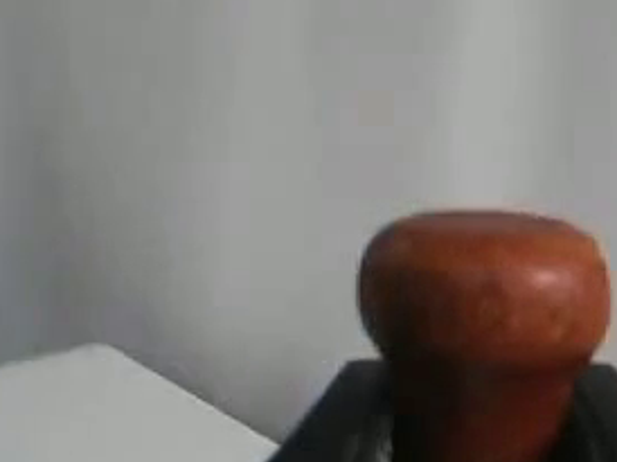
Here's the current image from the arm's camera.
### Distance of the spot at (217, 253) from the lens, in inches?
about 34.9 inches

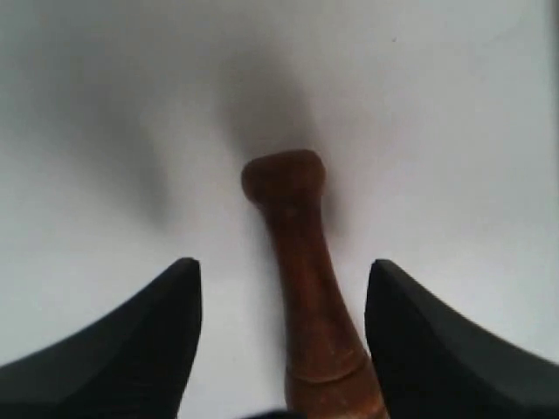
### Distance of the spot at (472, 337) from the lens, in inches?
about 3.0 inches

